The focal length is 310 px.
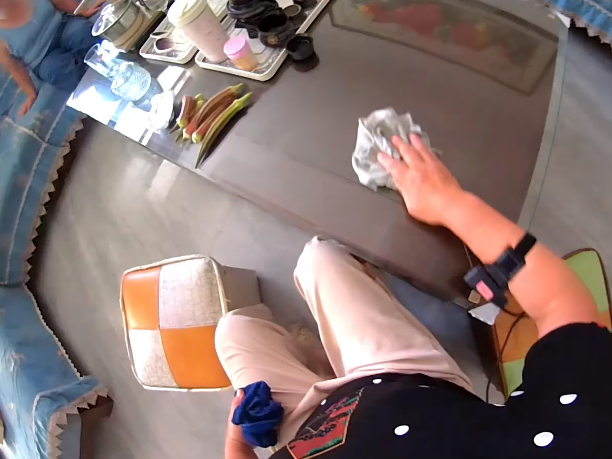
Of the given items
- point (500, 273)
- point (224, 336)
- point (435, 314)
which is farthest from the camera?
point (435, 314)

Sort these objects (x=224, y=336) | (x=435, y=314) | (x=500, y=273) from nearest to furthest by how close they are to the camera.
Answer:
(x=500, y=273)
(x=224, y=336)
(x=435, y=314)

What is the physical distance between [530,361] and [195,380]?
0.779 meters

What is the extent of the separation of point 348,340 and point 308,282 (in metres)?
0.128

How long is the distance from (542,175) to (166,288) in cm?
87.0

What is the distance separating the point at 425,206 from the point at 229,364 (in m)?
0.482

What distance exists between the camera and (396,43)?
1.602m

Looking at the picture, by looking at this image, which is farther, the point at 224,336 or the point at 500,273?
the point at 224,336

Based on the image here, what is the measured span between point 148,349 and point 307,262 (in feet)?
1.728

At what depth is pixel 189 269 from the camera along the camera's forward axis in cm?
73.4

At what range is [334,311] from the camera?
1.735 ft

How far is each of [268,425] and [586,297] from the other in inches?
20.94

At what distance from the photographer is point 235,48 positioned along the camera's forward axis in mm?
548

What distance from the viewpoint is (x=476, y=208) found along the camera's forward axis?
1.258 feet

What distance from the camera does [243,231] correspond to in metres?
1.110

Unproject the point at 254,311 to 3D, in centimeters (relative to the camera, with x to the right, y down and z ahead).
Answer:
(-15.1, 23.3, 86.6)

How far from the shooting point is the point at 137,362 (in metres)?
0.747

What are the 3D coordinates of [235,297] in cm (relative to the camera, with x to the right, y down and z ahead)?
(-20.4, 19.6, 87.4)

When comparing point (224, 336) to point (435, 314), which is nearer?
point (224, 336)

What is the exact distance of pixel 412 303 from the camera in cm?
90.9

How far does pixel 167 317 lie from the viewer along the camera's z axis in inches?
28.00

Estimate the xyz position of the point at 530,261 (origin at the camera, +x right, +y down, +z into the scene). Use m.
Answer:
(0.281, 0.042, 0.320)
